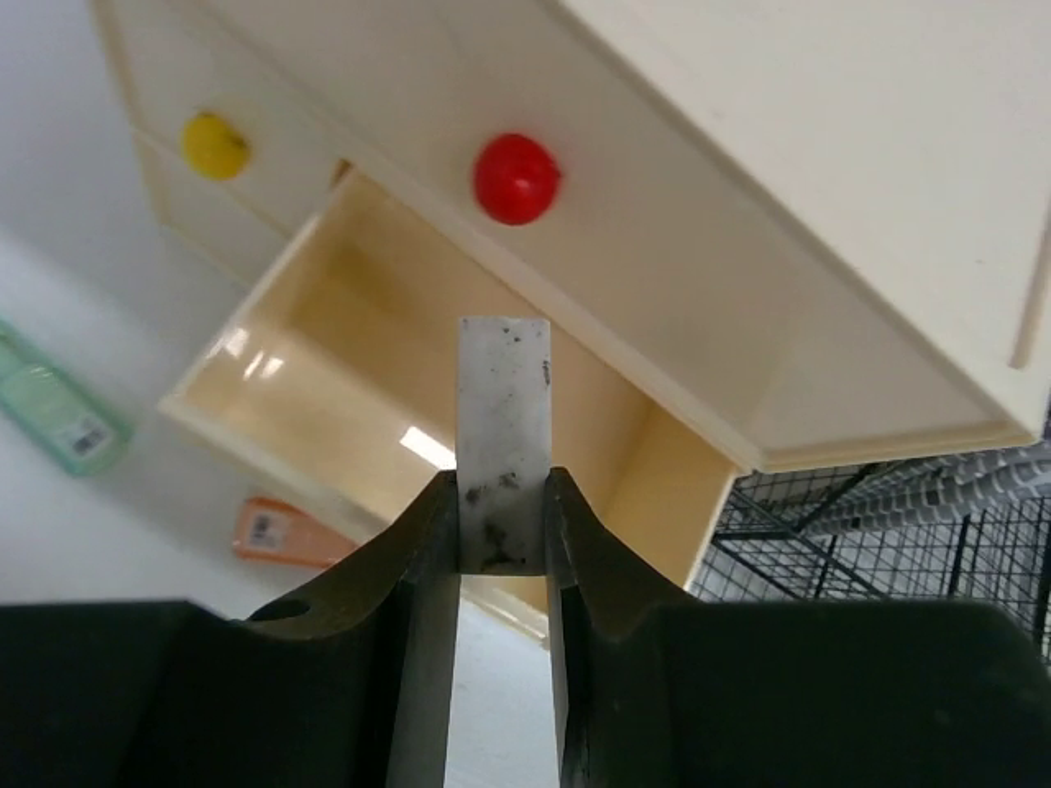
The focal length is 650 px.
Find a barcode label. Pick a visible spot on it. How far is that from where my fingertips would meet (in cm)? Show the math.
Where the fingertips would meet: pixel (505, 482), depth ≈ 14.9 cm
Barcode label: pixel (268, 529), depth ≈ 28.0 cm
Ahead = object depth − fingertip depth = 28.0 − 14.9 = 13.1 cm
Right of the fingertips ≈ -10.7 cm
Down from the fingertips ≈ 3.7 cm
Straight-line distance = √(ahead² + right² + down²) = √(13.1² + (-10.7)² + 3.7²) = 17.3 cm
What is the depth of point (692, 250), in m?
0.139
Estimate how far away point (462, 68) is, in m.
0.128
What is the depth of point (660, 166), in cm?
12.4
